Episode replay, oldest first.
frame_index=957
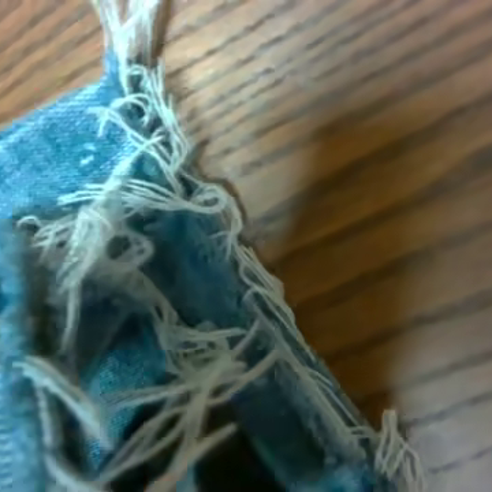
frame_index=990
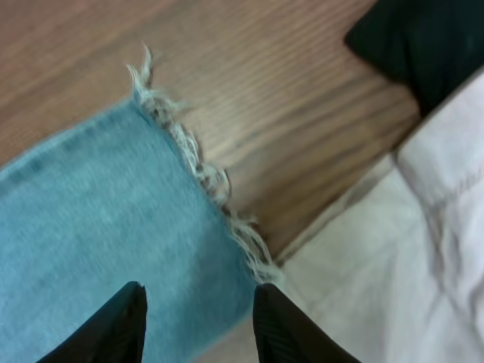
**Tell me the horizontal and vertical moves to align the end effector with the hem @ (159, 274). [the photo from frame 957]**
0.5 centimeters left / 2.8 centimeters up

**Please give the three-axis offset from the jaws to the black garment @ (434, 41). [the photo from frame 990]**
10.3 centimeters right / 6.7 centimeters up / 8.4 centimeters forward

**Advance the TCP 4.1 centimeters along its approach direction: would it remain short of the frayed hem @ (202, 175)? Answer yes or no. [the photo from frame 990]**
Yes

